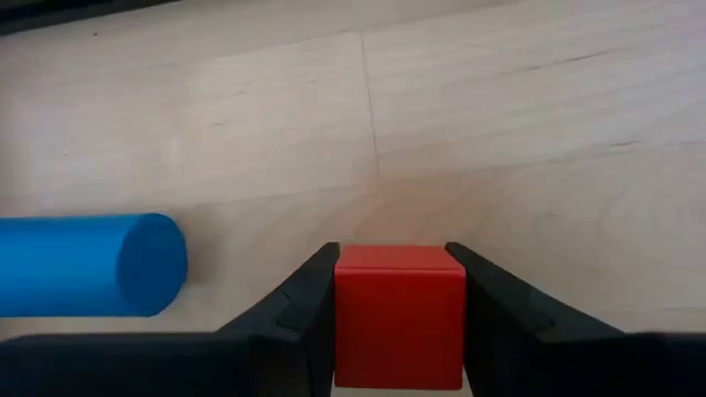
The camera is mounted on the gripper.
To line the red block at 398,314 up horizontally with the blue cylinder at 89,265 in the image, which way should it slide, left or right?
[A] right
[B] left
[B]
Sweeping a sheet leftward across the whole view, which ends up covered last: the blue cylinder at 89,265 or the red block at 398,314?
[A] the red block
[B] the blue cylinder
[B]
